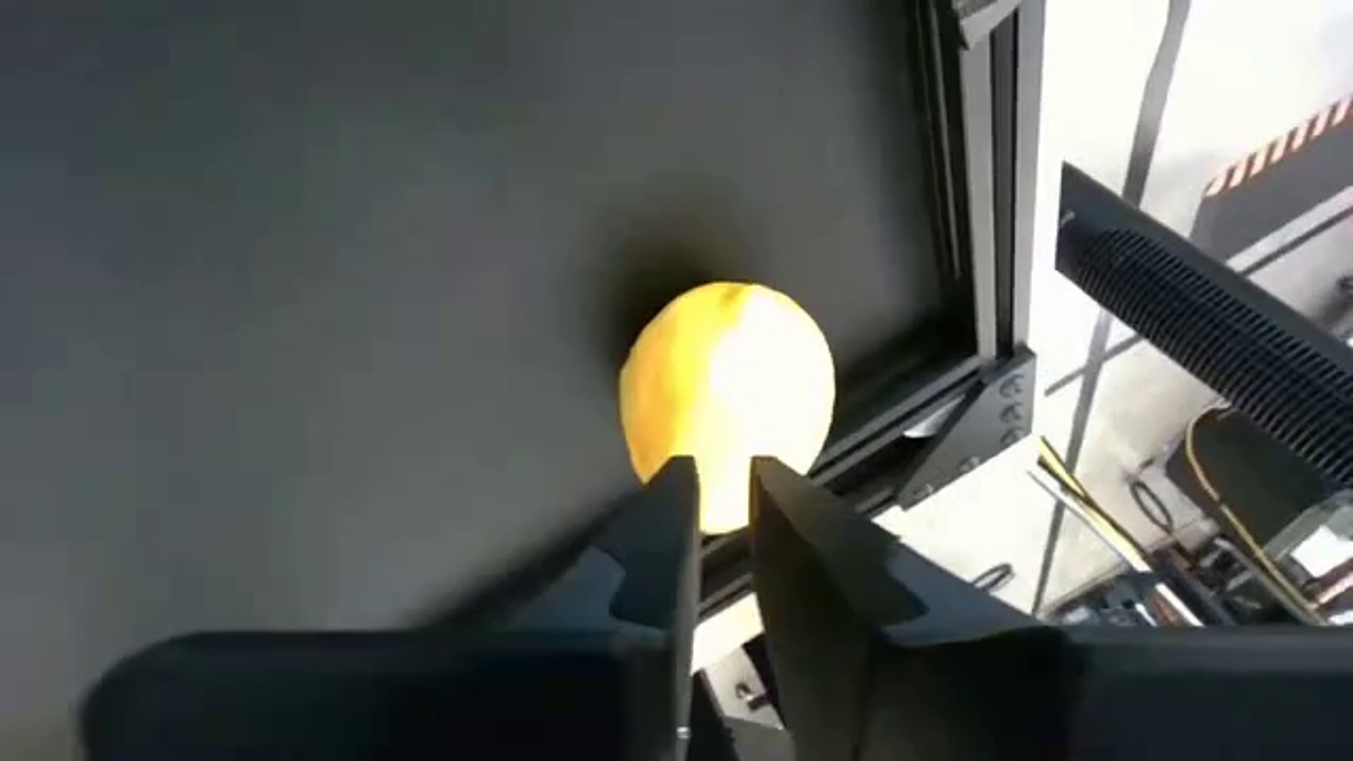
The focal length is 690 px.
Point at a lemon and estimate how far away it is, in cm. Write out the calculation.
Location: (726, 373)
Edge pixels: (643, 480), (809, 314)
Size in pixels = √((809 - 643)² + (480 - 314)²) = 235 px
Real size ≈ 5.2 cm
Distance from the camera = focal length · real size / size in pixels = 690 · 5.2 / 235 = 15.3 cm
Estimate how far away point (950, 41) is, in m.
0.140
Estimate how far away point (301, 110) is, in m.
0.111
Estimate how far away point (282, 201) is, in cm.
12.0
